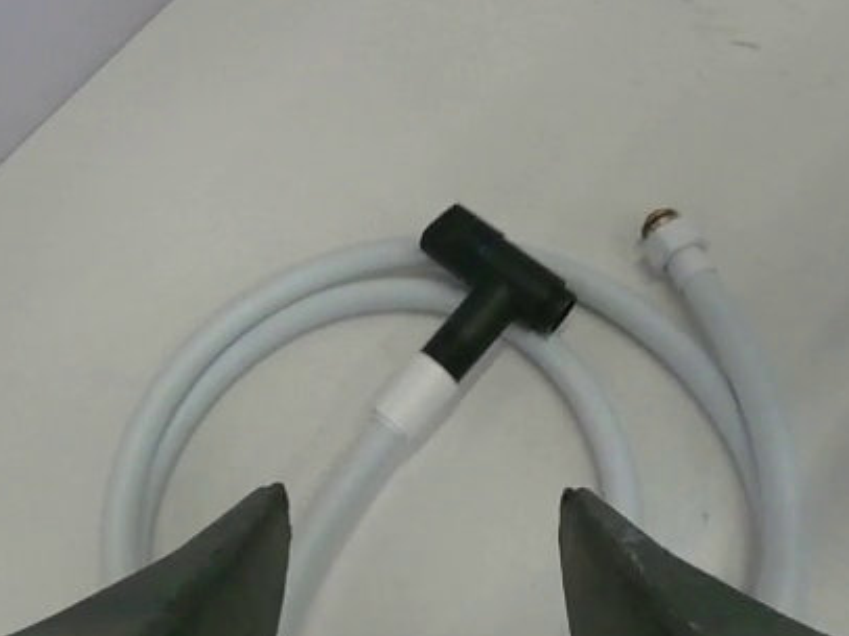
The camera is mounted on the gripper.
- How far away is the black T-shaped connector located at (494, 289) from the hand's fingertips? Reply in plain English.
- The black T-shaped connector located at (494, 289) lies roughly 18.7 centimetres from the fingertips.
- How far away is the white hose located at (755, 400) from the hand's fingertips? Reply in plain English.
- The white hose located at (755, 400) lies roughly 20.6 centimetres from the fingertips.
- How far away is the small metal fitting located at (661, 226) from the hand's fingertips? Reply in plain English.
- The small metal fitting located at (661, 226) lies roughly 23.0 centimetres from the fingertips.
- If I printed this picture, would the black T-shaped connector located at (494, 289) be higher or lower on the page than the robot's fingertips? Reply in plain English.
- The black T-shaped connector located at (494, 289) is higher in the picture.
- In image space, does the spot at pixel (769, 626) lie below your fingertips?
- Yes.
